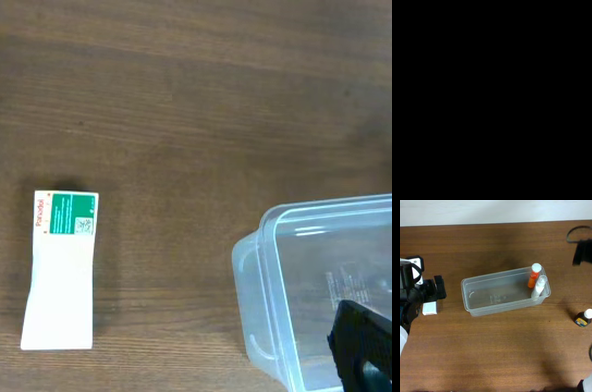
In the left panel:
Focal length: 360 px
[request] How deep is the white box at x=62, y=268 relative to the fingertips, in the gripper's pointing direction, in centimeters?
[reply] 14.9cm
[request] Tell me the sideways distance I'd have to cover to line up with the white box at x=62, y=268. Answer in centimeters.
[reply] 7.7cm left
